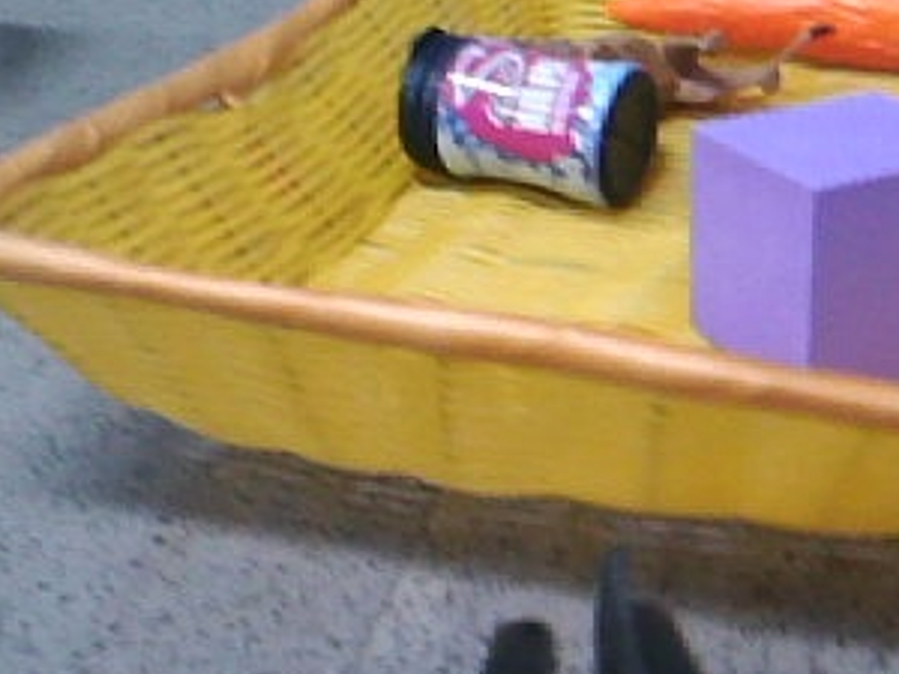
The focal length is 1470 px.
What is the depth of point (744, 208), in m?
0.373
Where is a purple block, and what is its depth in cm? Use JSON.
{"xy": [846, 217], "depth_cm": 35.1}
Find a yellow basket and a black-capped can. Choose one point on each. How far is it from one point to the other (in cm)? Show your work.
Yellow basket: at (226, 241), depth ≈ 42.3 cm
Black-capped can: at (492, 106), depth ≈ 48.0 cm
Offset in the image plane ≈ 8.8 cm
Depth offset = 48.0 − 42.3 = 5.7 cm
Total distance = √(offset in the image plane² + depth offset²) = √(8.8² + 5.7²) = 10.5 cm
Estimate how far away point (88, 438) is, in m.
0.396
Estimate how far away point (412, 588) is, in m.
0.340
